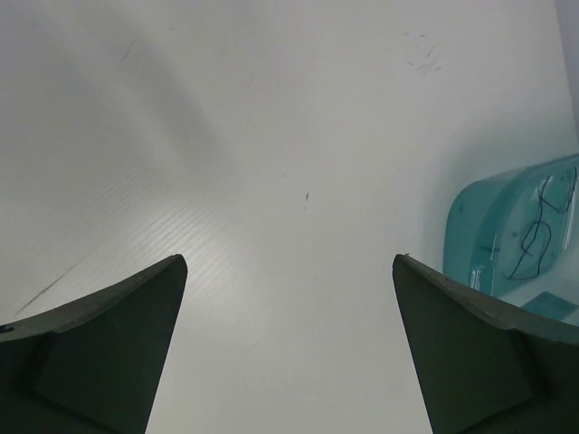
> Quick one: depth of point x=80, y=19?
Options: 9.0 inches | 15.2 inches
9.0 inches
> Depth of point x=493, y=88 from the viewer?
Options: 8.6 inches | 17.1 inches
17.1 inches
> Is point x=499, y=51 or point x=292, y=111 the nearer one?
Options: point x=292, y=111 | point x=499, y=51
point x=292, y=111
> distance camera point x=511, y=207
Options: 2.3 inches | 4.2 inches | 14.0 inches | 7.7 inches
14.0 inches
